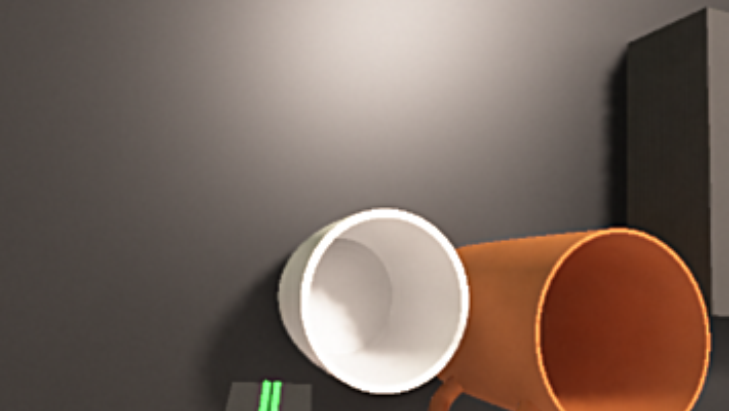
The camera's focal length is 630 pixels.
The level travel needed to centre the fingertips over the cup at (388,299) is 8 centimeters.
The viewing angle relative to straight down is 22°.
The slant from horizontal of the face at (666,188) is 90°.
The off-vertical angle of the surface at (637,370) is 0°.
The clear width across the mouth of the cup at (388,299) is 8 centimeters.
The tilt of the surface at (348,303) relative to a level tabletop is 0°.
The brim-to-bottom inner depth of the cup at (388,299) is 7 centimeters.
